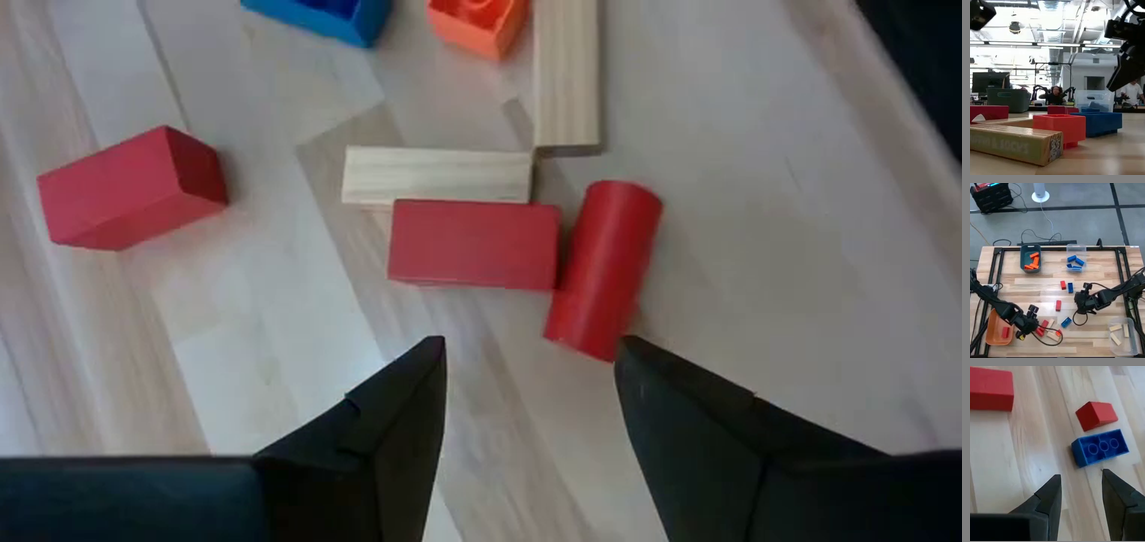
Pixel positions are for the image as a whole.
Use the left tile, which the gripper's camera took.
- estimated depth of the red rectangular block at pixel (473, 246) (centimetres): 17.3
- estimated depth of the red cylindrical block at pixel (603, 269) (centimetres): 16.7
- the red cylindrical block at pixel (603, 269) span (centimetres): 6.0
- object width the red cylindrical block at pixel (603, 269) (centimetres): 2.8
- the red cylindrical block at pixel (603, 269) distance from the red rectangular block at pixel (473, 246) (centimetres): 4.6
